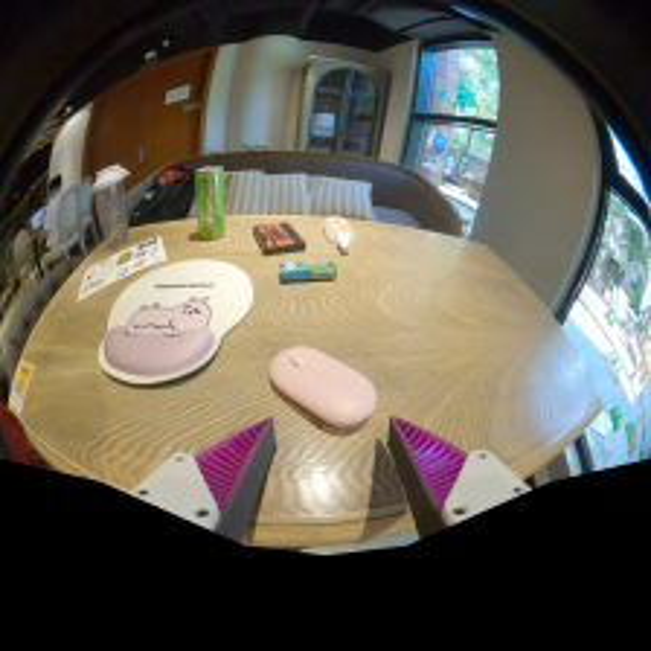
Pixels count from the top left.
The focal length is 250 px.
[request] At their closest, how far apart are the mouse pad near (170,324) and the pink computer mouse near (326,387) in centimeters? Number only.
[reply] 6.6
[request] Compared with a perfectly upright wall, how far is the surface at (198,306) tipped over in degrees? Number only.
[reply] 89
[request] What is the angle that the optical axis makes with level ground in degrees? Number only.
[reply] 43
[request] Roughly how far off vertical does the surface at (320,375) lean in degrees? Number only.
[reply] 86
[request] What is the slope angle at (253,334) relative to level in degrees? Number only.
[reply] 0
